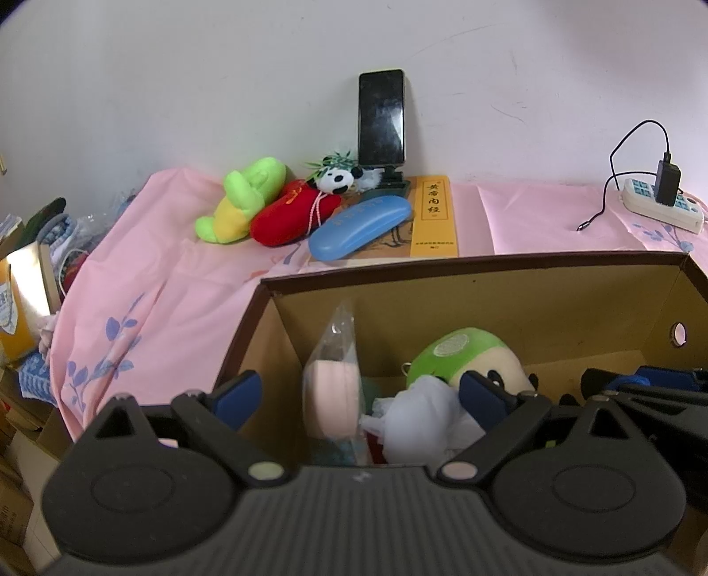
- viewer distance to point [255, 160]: 58.1 centimetres
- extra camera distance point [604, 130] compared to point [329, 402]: 24.8 centimetres
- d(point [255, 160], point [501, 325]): 55.4 centimetres
